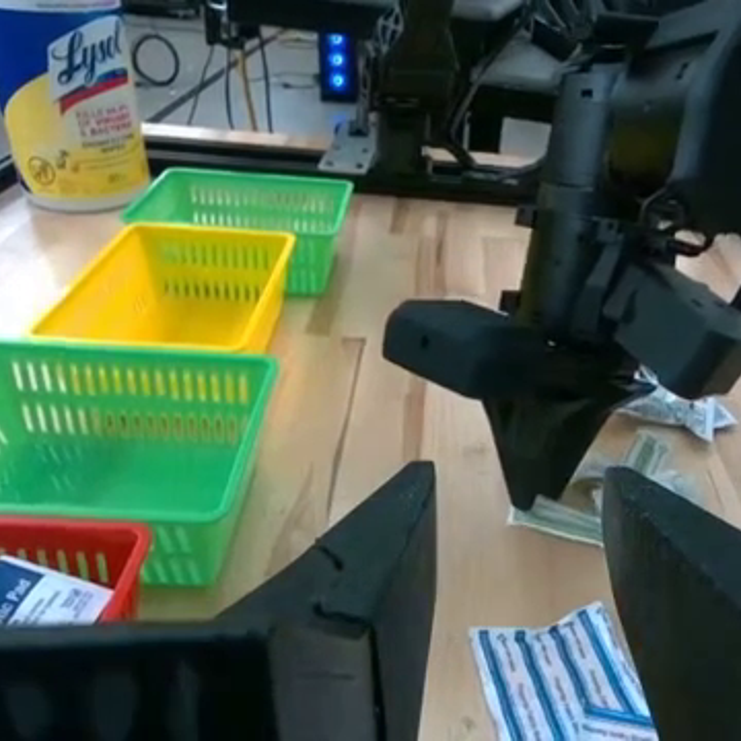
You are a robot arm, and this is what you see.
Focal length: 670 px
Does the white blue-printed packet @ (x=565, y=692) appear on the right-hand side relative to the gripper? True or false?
true
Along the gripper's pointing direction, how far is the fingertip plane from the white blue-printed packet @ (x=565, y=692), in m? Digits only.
0.110
